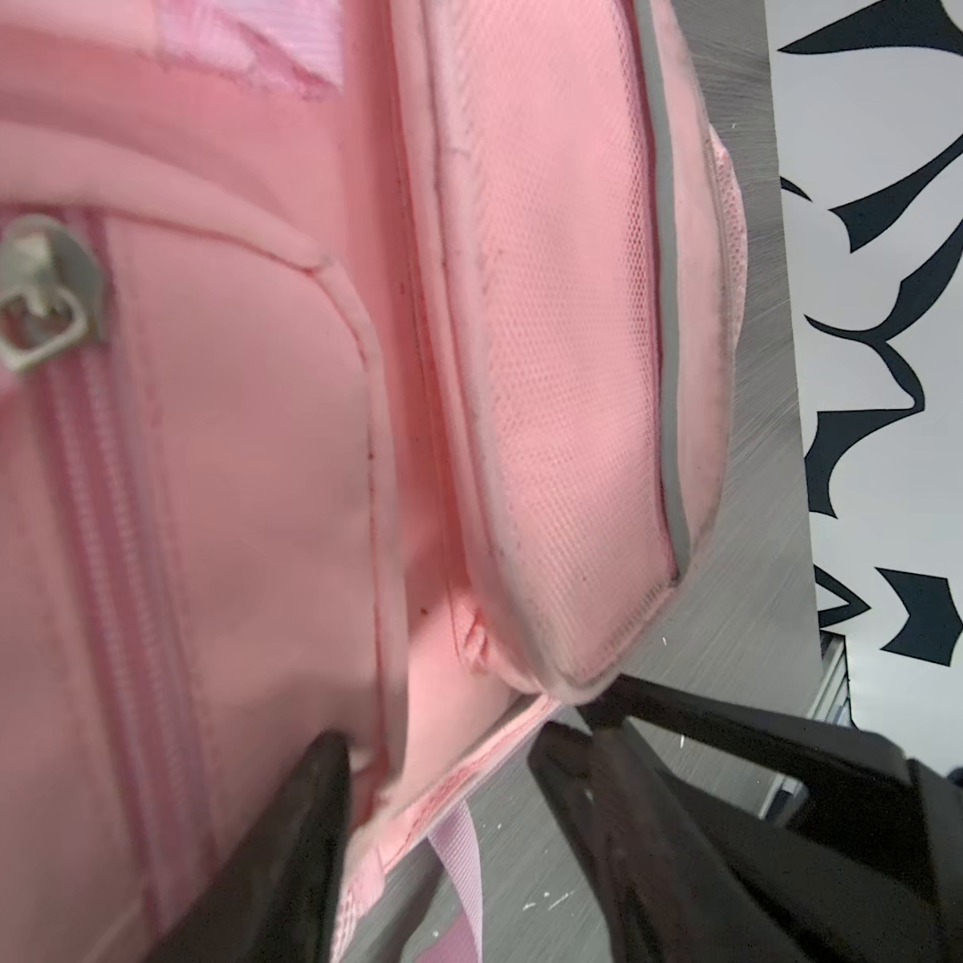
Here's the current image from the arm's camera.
(1) If a spotlight sweeping sideways lit the pink strap at (454, 837) first and then the metal zip slider at (42, 315), which way was it moving, right or left?
Solution: left
(2) If the pink strap at (454, 837) were shoved sideways into the metal zip slider at (42, 315), which side of the pink strap at (454, 837) would take the hit, right or left, as the camera sees it?
Solution: left
(3) If a lamp at the camera lit two equally pale objects, which would get less light, the metal zip slider at (42, 315) or the pink strap at (454, 837)?
Solution: the pink strap
(4) Say someone nudges the bag at (208, 332) straight away from the middle of the picture. Would it slide right or left?
Solution: left
(5) If a robot cleared objects in order of distance from the camera, farthest first, would the pink strap at (454, 837) be cleared before the metal zip slider at (42, 315)?
Solution: yes
